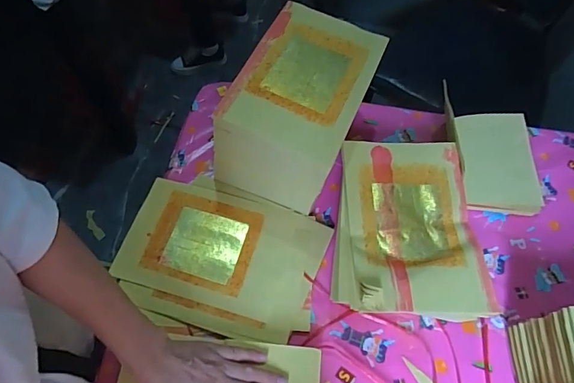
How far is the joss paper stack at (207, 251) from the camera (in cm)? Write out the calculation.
Edge pixels: (116, 254), (310, 323)
True size ≈ 29.2 cm
Size in the image = √((310 − 116)² + (323 − 254)²) = 206 px
Focal length ≈ 420 px
Distance = focal length × true size ÷ size in the image = 420 × 29.2 ÷ 206 = 59.5 cm
